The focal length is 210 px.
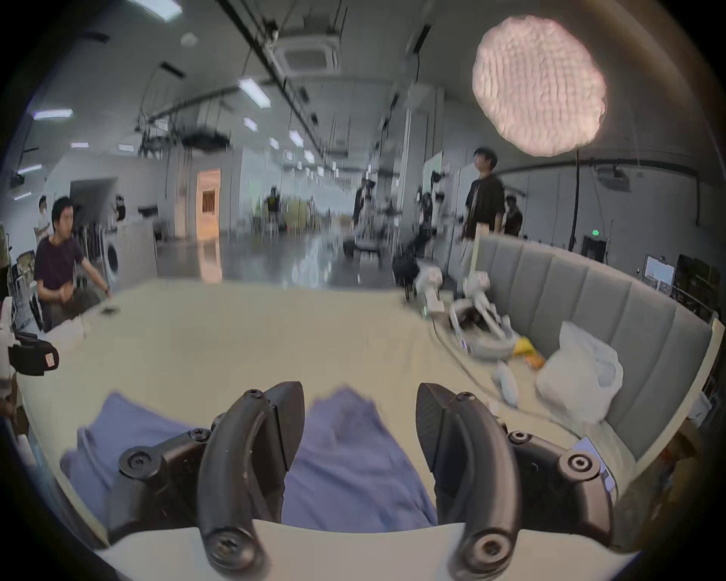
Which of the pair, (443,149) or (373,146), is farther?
(373,146)

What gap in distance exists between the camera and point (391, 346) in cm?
62.2

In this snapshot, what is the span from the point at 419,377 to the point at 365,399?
165 millimetres

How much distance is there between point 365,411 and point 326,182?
278.00 inches

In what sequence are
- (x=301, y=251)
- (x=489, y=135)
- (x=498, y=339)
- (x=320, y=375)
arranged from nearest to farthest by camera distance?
(x=320, y=375) < (x=498, y=339) < (x=301, y=251) < (x=489, y=135)

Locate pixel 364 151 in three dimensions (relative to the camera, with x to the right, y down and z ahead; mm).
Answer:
(34, -4595, 6132)

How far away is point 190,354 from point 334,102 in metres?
7.430

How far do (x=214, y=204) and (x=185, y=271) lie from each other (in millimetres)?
4057

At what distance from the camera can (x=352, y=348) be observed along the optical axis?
0.597 meters

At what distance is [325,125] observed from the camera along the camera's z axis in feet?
18.229

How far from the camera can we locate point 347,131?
575.1 centimetres

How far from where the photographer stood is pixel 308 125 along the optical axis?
17.970 ft

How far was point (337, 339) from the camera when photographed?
637mm

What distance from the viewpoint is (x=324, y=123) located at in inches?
217.15

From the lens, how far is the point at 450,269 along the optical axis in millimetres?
3284

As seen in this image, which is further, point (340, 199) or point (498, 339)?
point (340, 199)

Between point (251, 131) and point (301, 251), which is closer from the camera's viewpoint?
point (301, 251)

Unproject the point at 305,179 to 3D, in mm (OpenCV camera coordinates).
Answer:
(-1848, -3566, 6106)

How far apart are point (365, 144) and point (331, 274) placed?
547.3 cm

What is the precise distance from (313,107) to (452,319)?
24.472 feet

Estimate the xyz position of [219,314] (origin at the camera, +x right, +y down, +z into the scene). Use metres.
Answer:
(-0.530, 0.088, 0.673)

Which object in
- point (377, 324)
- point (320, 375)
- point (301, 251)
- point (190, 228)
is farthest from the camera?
point (190, 228)

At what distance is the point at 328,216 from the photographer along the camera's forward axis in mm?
6548
